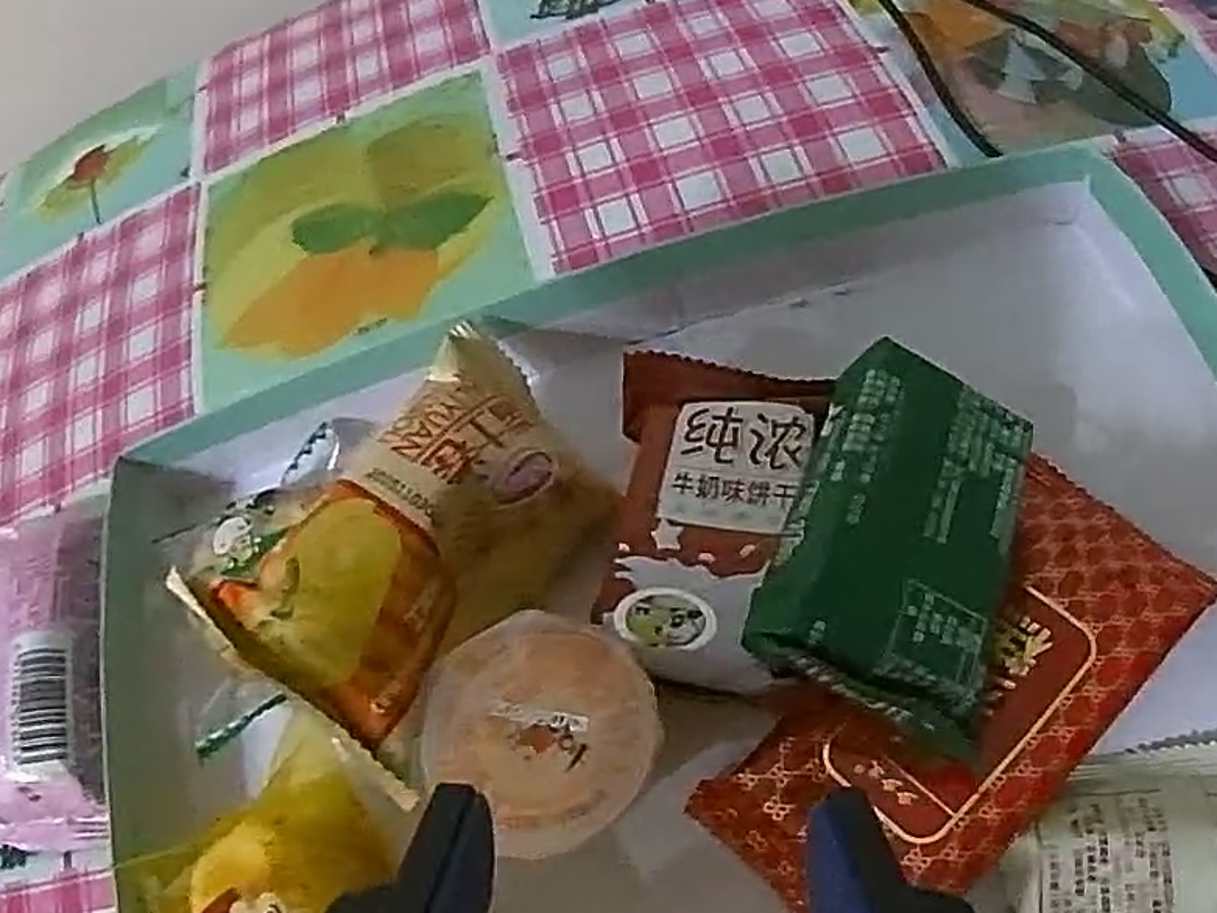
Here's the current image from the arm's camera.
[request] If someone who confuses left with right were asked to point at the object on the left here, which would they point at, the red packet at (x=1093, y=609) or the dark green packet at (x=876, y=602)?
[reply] The red packet.
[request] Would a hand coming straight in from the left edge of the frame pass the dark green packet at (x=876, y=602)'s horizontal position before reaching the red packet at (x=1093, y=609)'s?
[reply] Yes.
